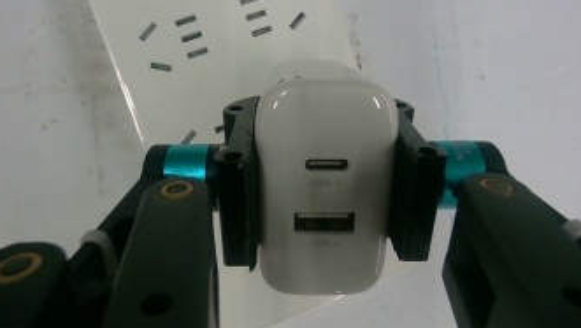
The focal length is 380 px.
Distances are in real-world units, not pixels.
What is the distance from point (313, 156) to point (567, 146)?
0.551 ft

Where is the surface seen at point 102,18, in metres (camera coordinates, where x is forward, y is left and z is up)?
(0.135, 0.068, 0.053)

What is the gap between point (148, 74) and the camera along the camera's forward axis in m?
0.137

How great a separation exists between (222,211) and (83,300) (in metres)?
0.032

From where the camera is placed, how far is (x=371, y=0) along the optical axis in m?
0.177

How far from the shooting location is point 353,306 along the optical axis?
0.586 ft

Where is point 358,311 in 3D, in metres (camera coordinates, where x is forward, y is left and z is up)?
(0.179, -0.032, -0.068)

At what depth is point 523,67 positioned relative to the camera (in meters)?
0.187

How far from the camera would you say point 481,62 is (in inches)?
7.25

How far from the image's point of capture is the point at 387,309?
18.0 centimetres

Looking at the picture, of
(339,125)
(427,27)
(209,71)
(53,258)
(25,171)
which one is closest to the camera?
(53,258)

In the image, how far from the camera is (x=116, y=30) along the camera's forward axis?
13.5 centimetres

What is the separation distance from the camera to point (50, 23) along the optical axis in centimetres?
15.9

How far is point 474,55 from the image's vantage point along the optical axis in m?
0.184

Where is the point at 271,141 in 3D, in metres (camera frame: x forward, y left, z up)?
(0.088, 0.004, 0.005)

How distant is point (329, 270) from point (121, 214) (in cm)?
5.2

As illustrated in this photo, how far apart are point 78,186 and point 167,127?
57 millimetres

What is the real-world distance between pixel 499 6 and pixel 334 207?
0.158 meters

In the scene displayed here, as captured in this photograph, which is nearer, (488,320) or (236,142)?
(488,320)

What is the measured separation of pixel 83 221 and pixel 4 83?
6.8 centimetres

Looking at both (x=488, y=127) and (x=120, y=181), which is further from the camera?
(x=488, y=127)

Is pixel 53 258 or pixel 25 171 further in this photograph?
pixel 25 171

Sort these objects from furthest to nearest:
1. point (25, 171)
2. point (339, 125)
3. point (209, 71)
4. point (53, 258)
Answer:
point (25, 171)
point (209, 71)
point (339, 125)
point (53, 258)
